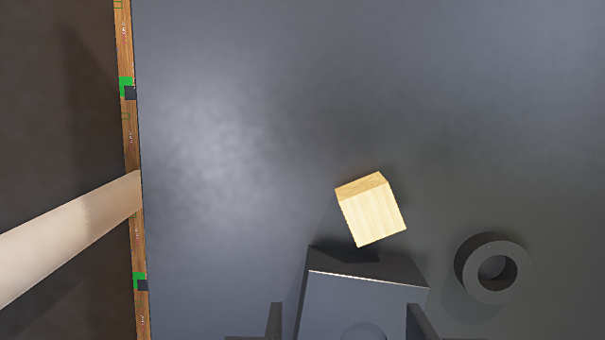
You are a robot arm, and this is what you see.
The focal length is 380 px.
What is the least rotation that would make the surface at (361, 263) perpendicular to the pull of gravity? 90 degrees.
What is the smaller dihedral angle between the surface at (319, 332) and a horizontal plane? 0 degrees.
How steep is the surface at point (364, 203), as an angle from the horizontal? 0 degrees.
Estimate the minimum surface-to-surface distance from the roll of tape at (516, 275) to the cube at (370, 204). 2.5 inches.
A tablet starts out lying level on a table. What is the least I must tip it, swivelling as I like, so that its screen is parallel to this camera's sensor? 12 degrees.
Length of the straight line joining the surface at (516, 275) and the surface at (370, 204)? 5.6 inches.
